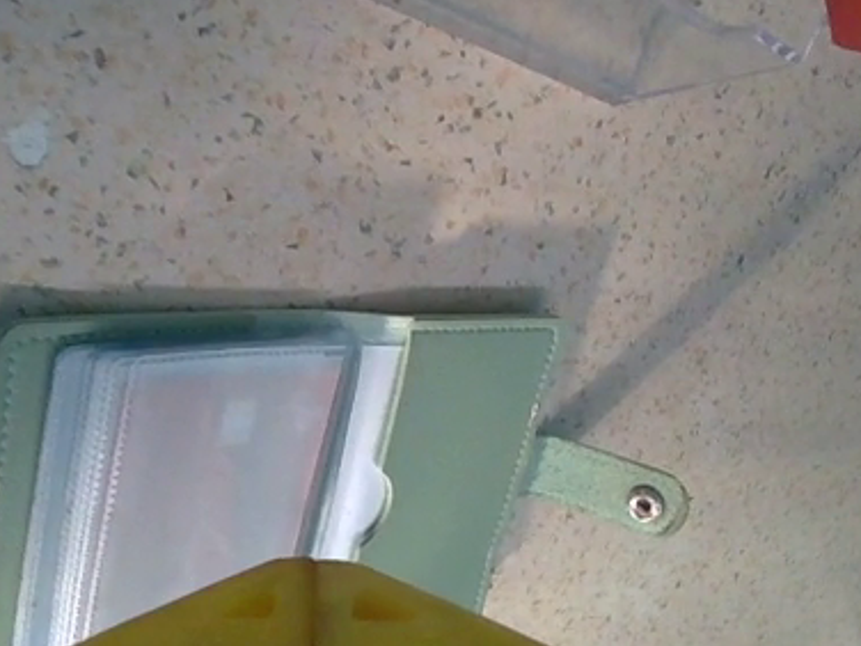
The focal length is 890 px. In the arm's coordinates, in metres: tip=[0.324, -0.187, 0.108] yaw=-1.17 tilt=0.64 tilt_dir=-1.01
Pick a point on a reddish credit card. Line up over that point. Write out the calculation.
Reddish credit card: pixel (220, 468)
Going straight down, the gripper lands at: (19, 325)
Error right in the picture: about 0.037 m
Error up in the picture: about -0.041 m
Picture right, in the arm's axes = (cos(yaw), sin(yaw)) = (cos(-1.17), sin(-1.17)) = (0.390, -0.921)
Picture up, in the arm's axes = (-sin(yaw), cos(yaw)) = (0.921, 0.390)
Move = error right * picture right + error up * picture up = 0.037 * (0.390, -0.921) + (-0.041) * (0.921, 0.390) = (-0.023, -0.050) m
Goal = tip + move = (0.324, -0.187) + (-0.023, -0.050) = (0.301, -0.237) m
Distance to move = sqrt((-0.023)^2 + (-0.050)^2) = 0.055 m
Lined up already (within 0.02 m)? 0.055 >= 0.02, so no
